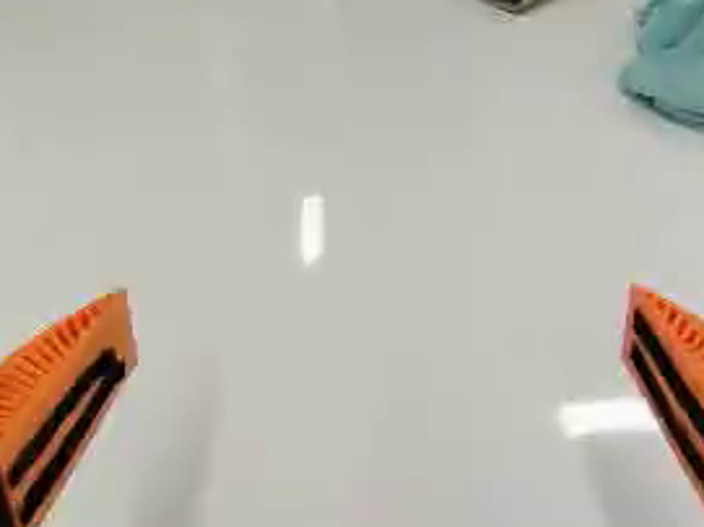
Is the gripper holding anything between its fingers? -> No, nothing.
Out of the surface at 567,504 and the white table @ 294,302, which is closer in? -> the surface at 567,504
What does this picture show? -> Two orange gripper fingers are open above a shiny, pale surface, with a blue-green cloth-like item at the upper right and part of a dark object at the top edge.
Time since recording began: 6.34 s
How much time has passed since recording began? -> 6.34 s
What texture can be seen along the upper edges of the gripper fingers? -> A row of ridges.
